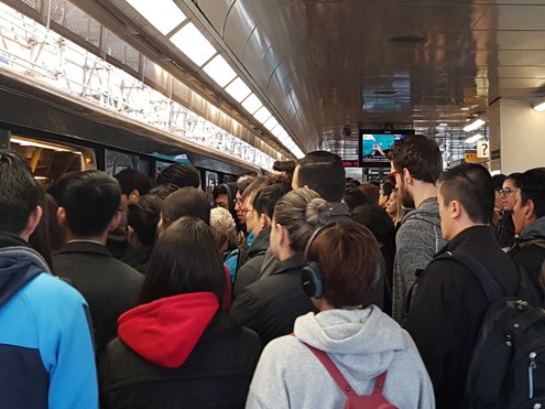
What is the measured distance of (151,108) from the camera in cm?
917

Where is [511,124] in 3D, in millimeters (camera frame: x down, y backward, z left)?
(-1668, -11976, -4956)

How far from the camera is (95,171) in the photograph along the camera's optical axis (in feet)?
9.37

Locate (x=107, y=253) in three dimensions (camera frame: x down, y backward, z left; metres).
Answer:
(0.21, -2.72, 0.71)

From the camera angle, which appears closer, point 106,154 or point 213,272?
point 213,272

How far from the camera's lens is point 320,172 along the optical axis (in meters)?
3.63

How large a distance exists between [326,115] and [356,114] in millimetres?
852

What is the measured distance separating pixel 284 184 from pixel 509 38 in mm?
5747

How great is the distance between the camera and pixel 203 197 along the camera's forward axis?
3.28 meters

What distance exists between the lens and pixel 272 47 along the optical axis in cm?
856

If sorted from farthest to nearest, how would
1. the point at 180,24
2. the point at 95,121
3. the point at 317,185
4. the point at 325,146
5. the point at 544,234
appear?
1. the point at 325,146
2. the point at 95,121
3. the point at 180,24
4. the point at 317,185
5. the point at 544,234

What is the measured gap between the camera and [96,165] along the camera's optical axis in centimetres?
622

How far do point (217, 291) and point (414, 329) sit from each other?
29.0 inches

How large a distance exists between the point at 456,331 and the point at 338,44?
7131 mm

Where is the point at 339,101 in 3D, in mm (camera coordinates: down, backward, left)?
(-2349, -13639, -1552)

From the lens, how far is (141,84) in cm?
847

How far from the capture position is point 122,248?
365 cm

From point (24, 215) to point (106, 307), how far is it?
87cm

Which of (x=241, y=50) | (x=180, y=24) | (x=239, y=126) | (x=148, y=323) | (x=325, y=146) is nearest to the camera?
(x=148, y=323)

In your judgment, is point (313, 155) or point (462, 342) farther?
point (313, 155)

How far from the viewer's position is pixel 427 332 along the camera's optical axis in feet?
7.03

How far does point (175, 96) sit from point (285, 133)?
18.9 feet
